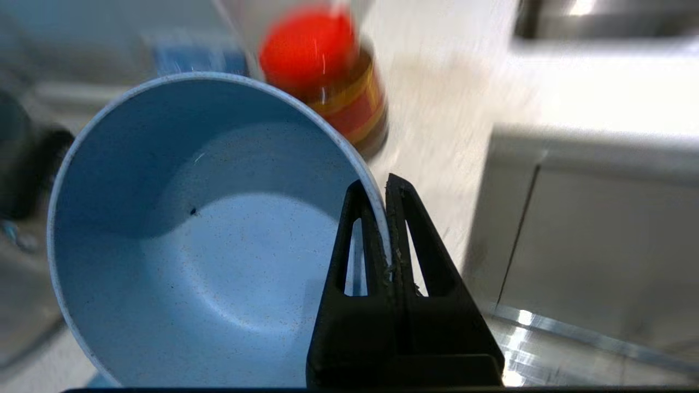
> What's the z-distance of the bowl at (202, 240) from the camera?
about 177 mm
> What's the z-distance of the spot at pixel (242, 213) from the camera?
about 174 mm
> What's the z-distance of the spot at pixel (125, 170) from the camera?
about 153 mm
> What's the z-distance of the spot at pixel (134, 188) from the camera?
about 160 mm
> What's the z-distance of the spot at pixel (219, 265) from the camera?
about 176 mm
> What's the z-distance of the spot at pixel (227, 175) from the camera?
about 172 mm
